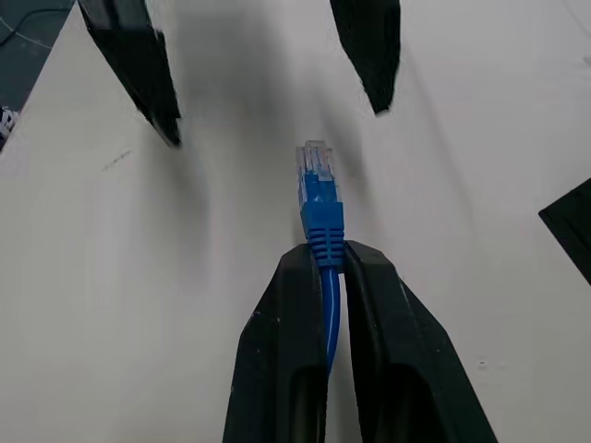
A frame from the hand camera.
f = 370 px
### Tell me the distance from the viewpoint to the surface at (x=165, y=257). Tell me briefly.
Close to 14.3cm.

### Distance between the surface at (x=150, y=428) and the surface at (x=174, y=240) please
Answer in a sentence.
I get 6.7cm.

### If you stretched a string from the surface at (x=246, y=169) straight to the surface at (x=144, y=419), how long would it be? Answer in a sentence.
It comes to 10.7cm.

### How far does the surface at (x=88, y=368) lie from the point of view of this shot? Tell me briefly.
Estimated at 11.9cm.

